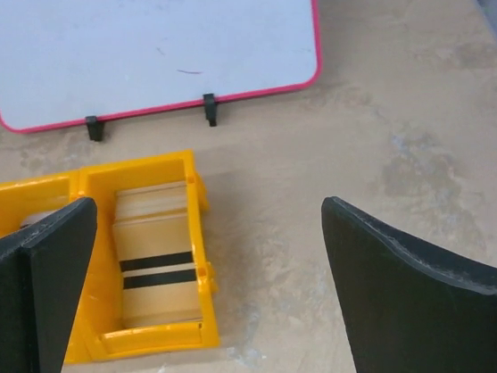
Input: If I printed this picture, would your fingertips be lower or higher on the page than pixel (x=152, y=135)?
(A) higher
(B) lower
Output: (B)
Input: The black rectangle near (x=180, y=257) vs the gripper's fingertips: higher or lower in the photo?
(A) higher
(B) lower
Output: (B)
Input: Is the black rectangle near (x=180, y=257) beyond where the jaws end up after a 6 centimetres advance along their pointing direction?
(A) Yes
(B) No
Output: (A)
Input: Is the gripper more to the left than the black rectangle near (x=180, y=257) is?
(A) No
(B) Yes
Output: (A)
